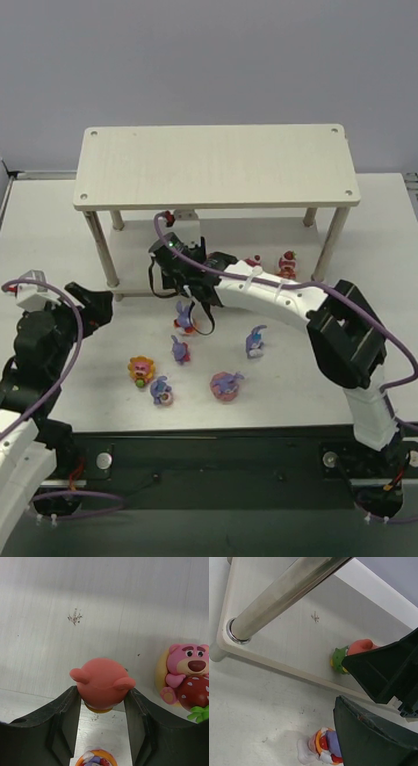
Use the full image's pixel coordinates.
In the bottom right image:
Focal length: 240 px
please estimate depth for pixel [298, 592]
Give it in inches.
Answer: Roughly 7.1 in.
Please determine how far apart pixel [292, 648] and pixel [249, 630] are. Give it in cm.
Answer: It comes to 7.8 cm.
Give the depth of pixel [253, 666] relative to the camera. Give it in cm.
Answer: Around 32.7 cm.
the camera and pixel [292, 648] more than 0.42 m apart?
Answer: nope
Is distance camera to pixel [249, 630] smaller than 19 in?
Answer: yep
